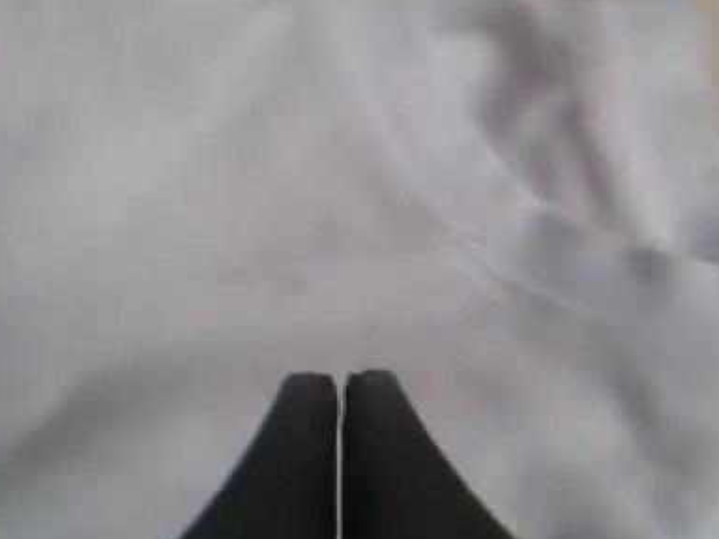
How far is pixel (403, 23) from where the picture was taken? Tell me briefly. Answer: The z-distance from the camera to pixel (403, 23) is 227 mm.
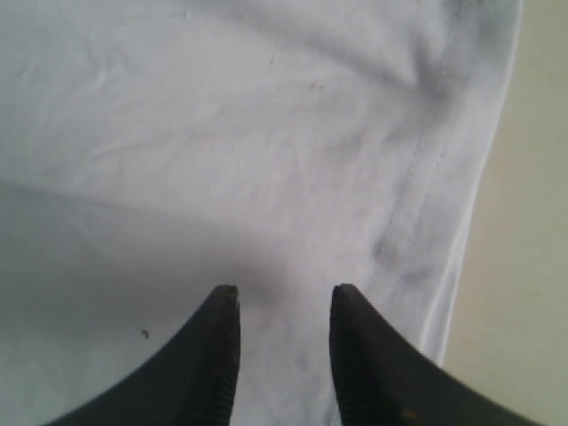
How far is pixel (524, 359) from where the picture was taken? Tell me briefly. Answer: The z-distance from the camera to pixel (524, 359) is 143 mm.
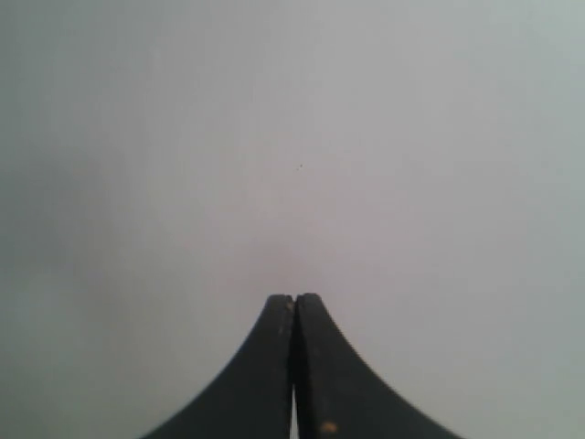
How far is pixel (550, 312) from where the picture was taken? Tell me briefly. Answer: The z-distance from the camera to pixel (550, 312) is 500 mm.
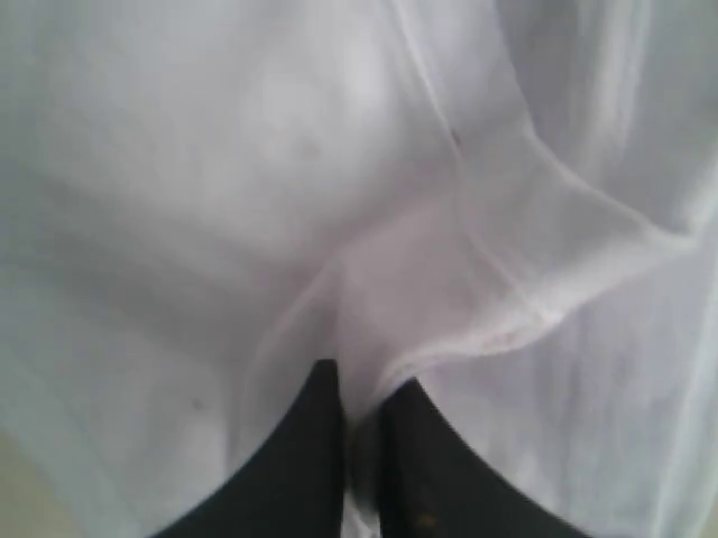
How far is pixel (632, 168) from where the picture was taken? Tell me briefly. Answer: The z-distance from the camera to pixel (632, 168) is 125 mm.
